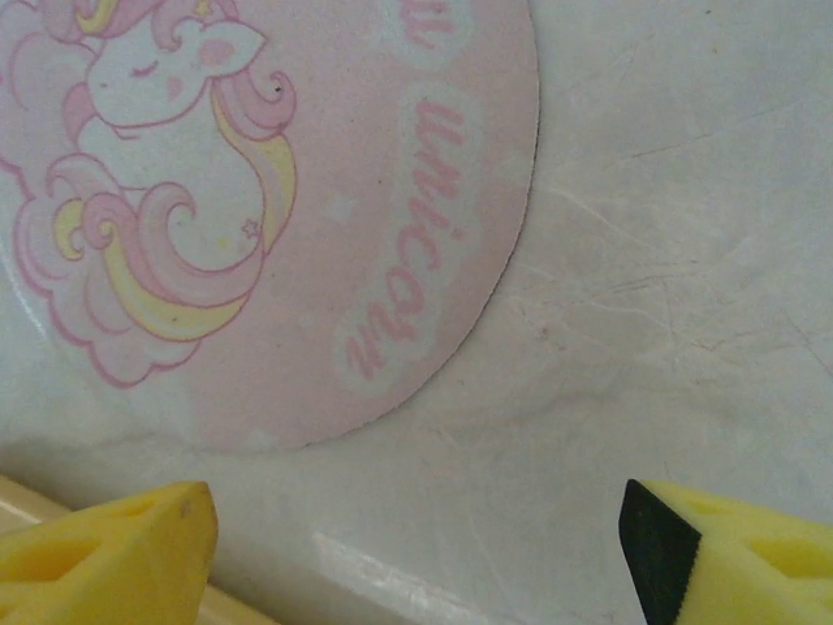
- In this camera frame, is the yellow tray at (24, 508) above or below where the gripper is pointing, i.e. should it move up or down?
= down
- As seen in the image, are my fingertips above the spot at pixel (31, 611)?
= yes
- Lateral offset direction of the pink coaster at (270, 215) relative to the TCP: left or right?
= left
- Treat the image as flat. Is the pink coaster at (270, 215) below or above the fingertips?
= above
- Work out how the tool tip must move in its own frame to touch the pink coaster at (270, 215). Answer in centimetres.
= 4.0 to the left, then 3.5 up, then 6.8 forward
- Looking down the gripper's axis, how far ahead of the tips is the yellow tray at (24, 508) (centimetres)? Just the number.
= 4.9
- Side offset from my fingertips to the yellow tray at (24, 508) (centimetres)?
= 12.5 to the left
